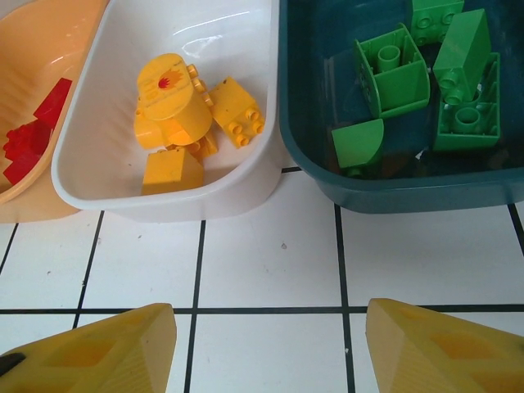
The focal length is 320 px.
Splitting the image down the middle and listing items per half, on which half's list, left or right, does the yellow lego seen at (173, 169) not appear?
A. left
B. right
B.

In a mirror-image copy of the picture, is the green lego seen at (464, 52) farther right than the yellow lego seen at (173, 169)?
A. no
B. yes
A.

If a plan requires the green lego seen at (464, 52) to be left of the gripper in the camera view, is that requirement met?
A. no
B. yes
A.

